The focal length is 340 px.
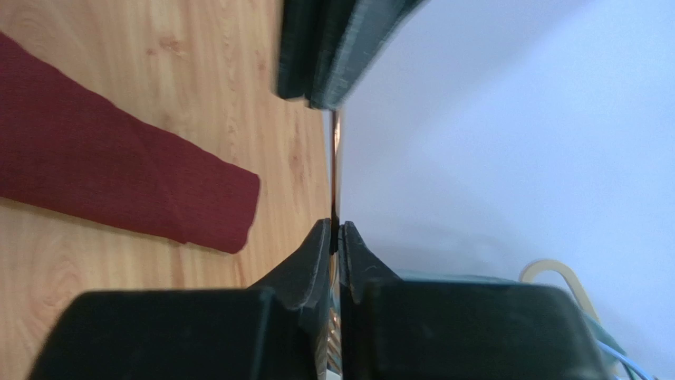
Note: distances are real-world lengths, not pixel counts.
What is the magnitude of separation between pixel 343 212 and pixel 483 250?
28.0 cm

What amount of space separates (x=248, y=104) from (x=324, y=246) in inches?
15.54

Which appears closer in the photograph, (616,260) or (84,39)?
(84,39)

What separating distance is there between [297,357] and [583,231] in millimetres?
687

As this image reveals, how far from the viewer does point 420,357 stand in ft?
0.10

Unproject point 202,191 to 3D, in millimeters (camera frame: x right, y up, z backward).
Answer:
(-125, -3, -324)

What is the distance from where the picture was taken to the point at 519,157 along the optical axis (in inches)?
23.30

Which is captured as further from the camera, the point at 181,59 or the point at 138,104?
the point at 181,59

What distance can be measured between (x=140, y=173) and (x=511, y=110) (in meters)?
0.57

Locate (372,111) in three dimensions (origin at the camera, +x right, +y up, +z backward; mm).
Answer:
(76, 150, -657)

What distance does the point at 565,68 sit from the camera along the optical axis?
547mm

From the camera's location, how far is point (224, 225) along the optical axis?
35.3cm

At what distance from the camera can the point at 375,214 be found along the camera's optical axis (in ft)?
2.27

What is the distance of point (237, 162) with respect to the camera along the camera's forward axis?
0.43 meters

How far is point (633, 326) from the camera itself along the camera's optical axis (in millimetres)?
581

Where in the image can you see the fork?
(335,179)

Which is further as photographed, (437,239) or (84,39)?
(437,239)

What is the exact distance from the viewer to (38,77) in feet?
0.67
